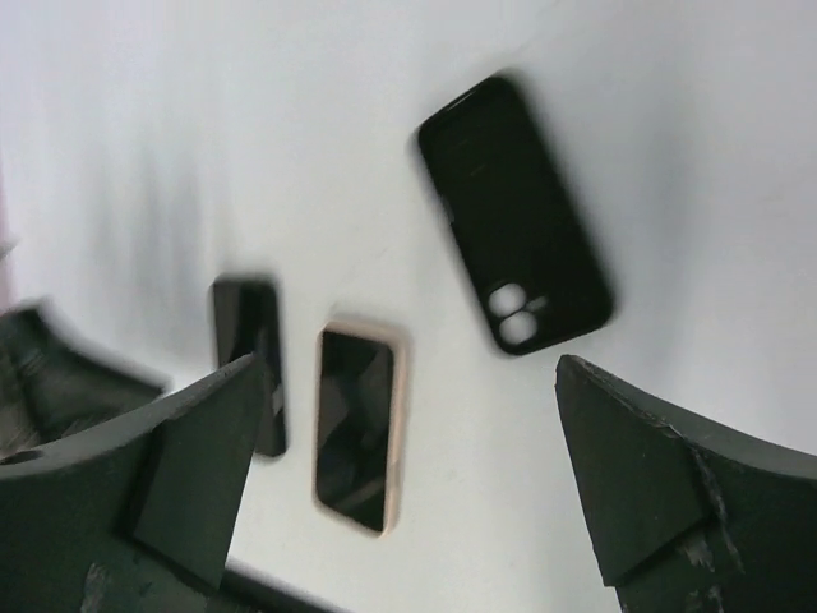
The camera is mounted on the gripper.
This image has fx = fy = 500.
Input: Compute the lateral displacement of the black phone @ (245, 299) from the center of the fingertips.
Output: Left by 5.3 in.
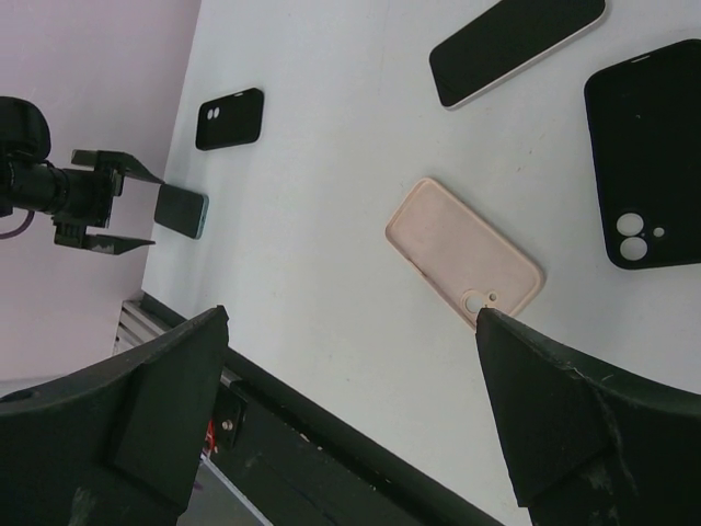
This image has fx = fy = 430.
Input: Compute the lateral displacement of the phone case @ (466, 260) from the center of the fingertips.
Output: Right by 3.9 in.
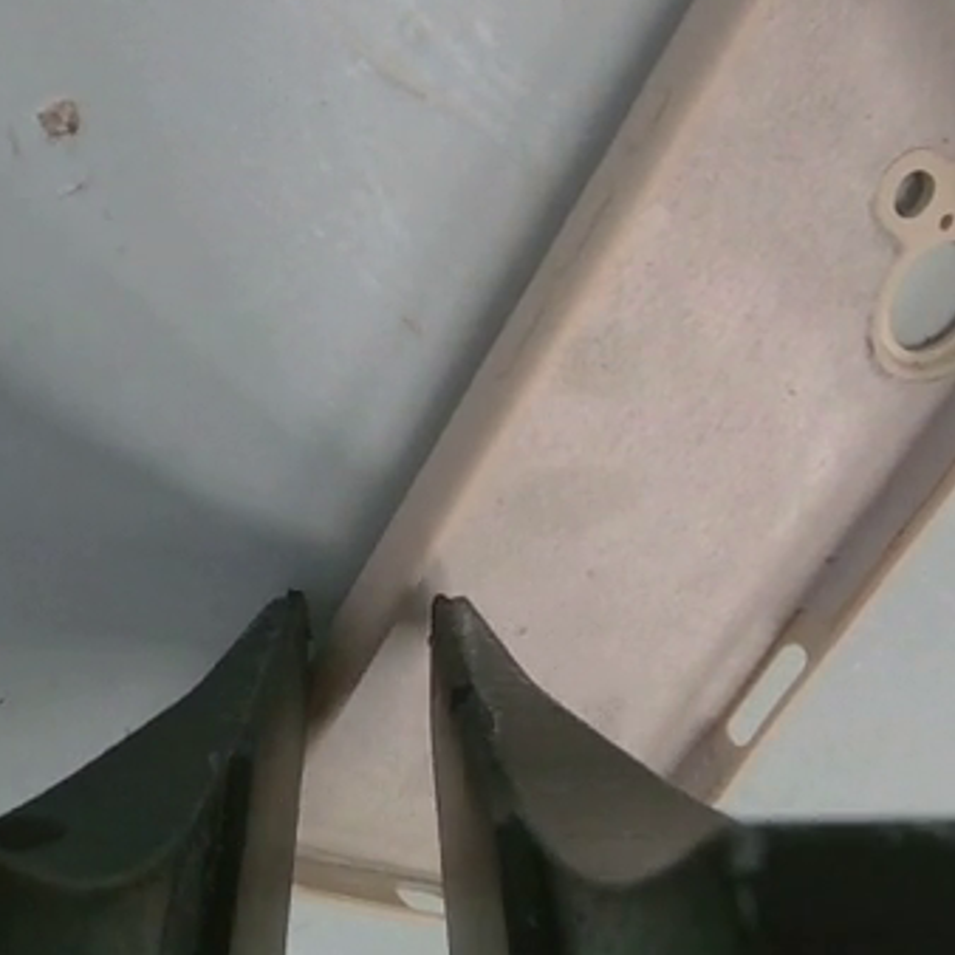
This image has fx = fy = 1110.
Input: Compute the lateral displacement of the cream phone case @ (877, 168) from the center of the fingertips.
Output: Right by 2.6 in.
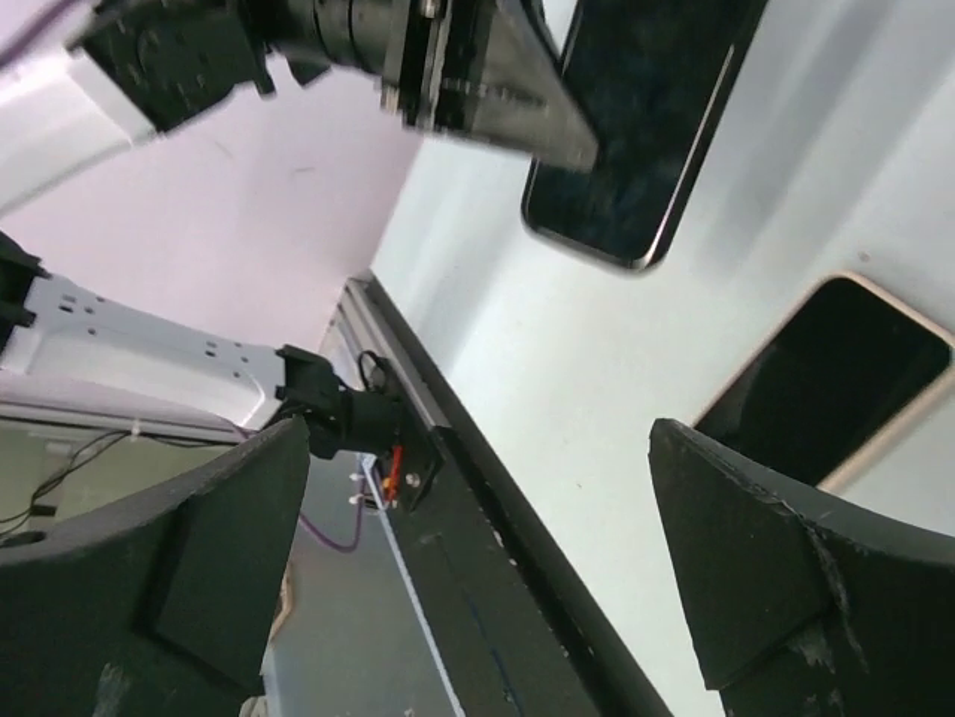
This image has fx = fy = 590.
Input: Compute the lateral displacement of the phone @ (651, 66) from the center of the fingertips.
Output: Right by 2.8 in.
